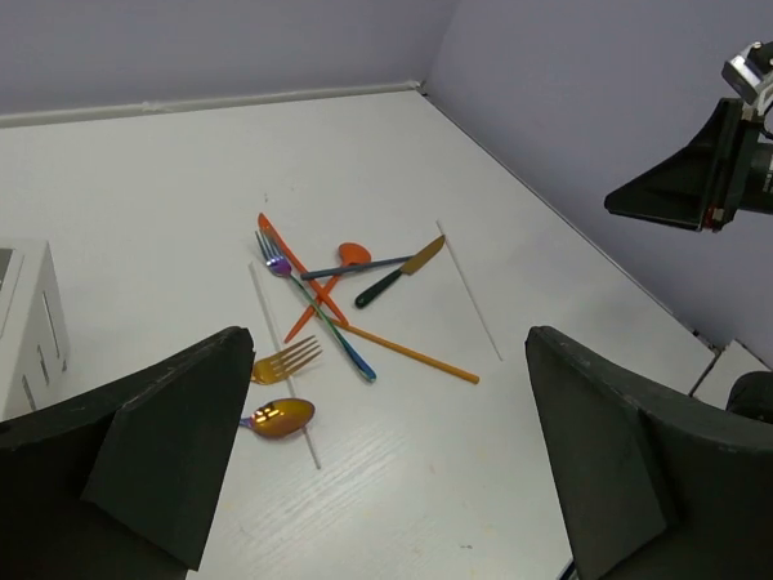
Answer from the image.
<question>Forward distance along the gripper's pointing direction, fingertips to the white container at pixel (x=31, y=342) in centimeters?</question>
<answer>7.6</answer>
<question>Is the gold fork at pixel (x=277, y=367) left or right of the gripper, and by how much in centimeters? Use signs: + is right.</question>
<answer>-11.5</answer>
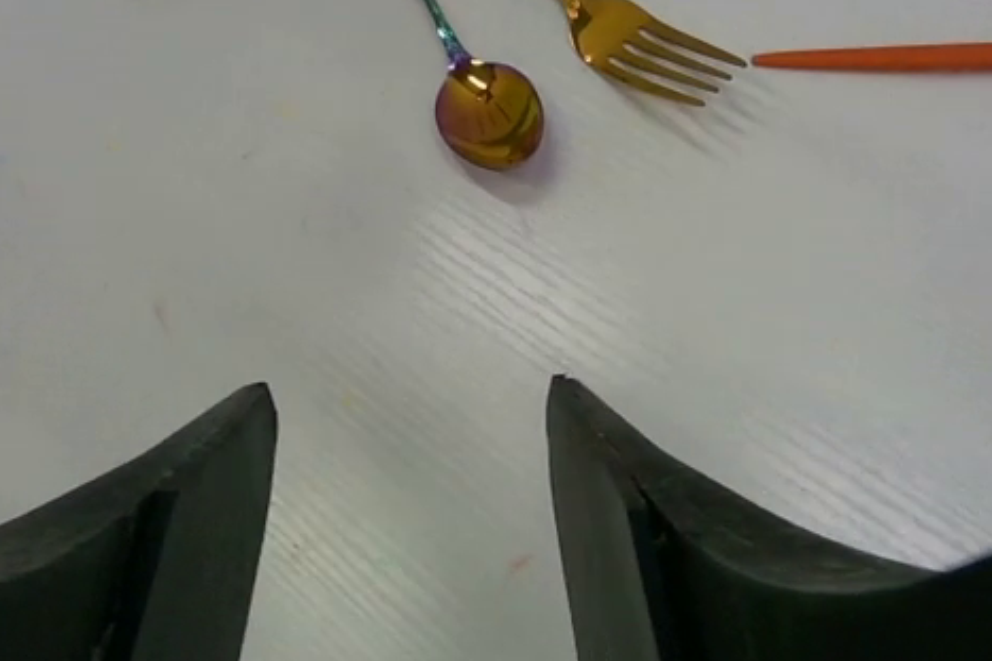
<question>Forward distance along the gripper's pointing direction, fingertips to the gold utensil at pixel (x=621, y=41) in centimeters?</question>
<answer>16.5</answer>
<question>Is the orange stick at pixel (x=952, y=54) left or right of the gripper, and by how much in centimeters? Use signs: + is right.</question>
<answer>16.5</answer>
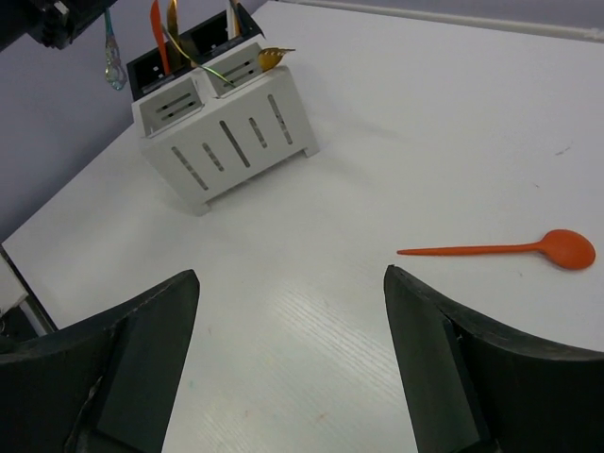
<question>Forward distance along the gripper's pointing direction, fingertips to the orange-red spoon at pixel (x=564, y=247) in centimeters?</question>
<answer>12.1</answer>
<question>Is the orange-red spoon at pixel (x=564, y=247) left or right of the gripper, and by how much in centimeters? Count right as positive.</question>
<answer>24.4</answer>
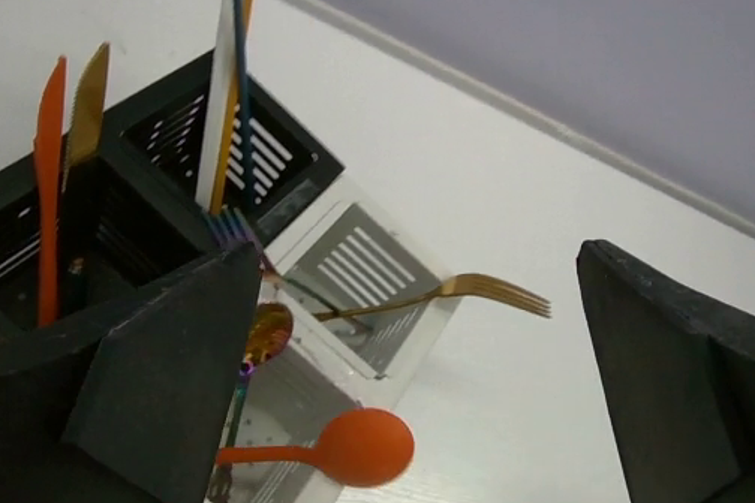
<question>Forward distance along the gripper's pointing direction, fingertips to the gold utensil at pixel (x=469, y=283) in centimeters?</question>
<answer>9.1</answer>
<question>Is the gold utensil at pixel (x=469, y=283) left or right of the gripper, and by how much in centimeters? Use signs: + is right.</question>
<answer>2.2</answer>
